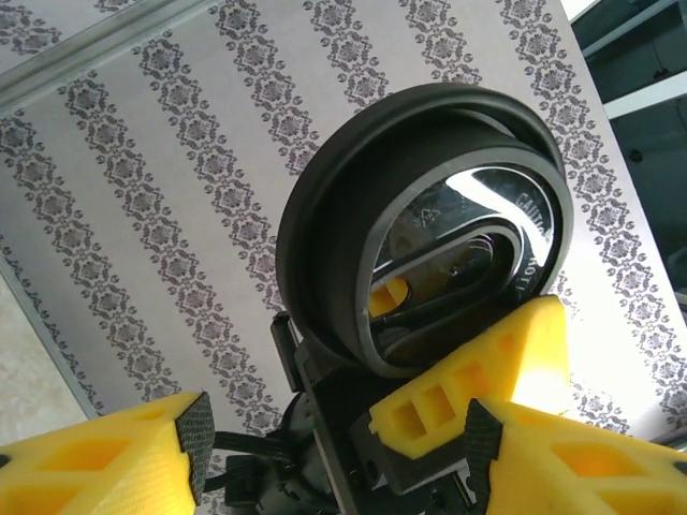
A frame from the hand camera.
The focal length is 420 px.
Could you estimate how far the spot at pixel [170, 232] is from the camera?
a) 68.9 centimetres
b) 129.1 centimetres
a) 68.9 centimetres
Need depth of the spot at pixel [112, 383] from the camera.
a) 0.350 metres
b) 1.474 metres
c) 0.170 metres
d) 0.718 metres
d) 0.718 metres
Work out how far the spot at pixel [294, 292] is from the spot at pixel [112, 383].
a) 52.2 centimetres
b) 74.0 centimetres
b) 74.0 centimetres
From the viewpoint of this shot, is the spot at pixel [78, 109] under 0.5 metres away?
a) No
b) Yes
a) No
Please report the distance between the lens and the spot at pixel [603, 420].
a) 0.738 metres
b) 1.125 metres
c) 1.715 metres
a) 0.738 metres
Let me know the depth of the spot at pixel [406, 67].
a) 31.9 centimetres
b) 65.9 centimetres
b) 65.9 centimetres
